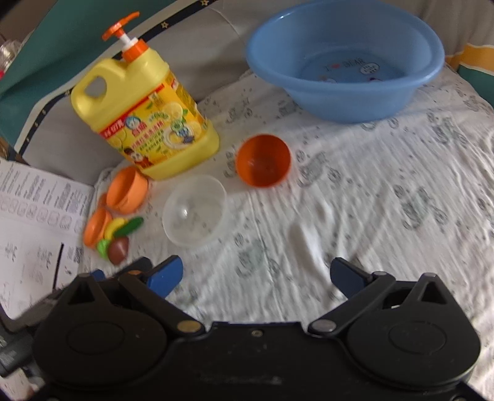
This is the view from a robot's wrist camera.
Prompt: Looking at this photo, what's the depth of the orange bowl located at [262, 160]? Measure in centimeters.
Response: Roughly 28.4 centimeters from the viewpoint.

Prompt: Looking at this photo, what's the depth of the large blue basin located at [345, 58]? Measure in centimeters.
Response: Roughly 32.2 centimeters from the viewpoint.

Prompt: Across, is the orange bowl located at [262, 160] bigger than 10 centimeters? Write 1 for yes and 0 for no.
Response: 0

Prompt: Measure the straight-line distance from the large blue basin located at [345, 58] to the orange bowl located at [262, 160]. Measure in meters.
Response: Estimated: 0.254 meters.

